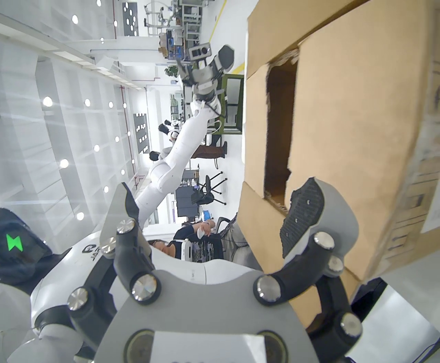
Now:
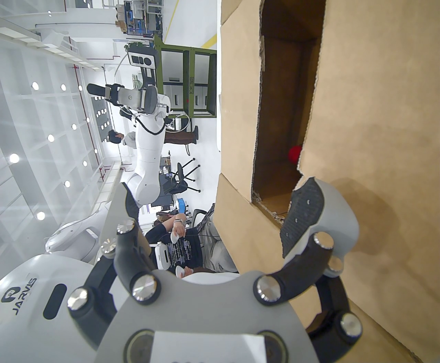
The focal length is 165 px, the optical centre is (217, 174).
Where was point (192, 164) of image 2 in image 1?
[220, 177]
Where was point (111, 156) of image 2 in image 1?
[145, 167]
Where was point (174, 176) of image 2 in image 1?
[201, 187]
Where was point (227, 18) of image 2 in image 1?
[249, 77]
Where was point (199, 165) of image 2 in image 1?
[226, 178]
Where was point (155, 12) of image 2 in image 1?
[193, 39]
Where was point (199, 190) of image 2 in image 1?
[225, 203]
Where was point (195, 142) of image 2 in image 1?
[223, 156]
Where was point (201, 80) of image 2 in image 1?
[232, 101]
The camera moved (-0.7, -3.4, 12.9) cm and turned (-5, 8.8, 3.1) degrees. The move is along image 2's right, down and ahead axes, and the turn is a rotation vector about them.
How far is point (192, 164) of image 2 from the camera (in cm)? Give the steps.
In image 1: (220, 177)
Lens distortion: small
Corrected for the turn = (220, 177) rotated by (5, -8.8, -3.1) degrees = (194, 163)
Shift in x = 194 - 192 = 2 px, too small to triangulate
Depth ≈ 372.7 cm
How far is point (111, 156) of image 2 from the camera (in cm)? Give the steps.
In image 1: (145, 167)
Lens distortion: small
Corrected for the turn = (145, 167) rotated by (5, -8.8, -3.1) degrees = (111, 156)
Shift in x = 111 - 111 = 0 px, too small to triangulate
Depth ≈ 610.6 cm
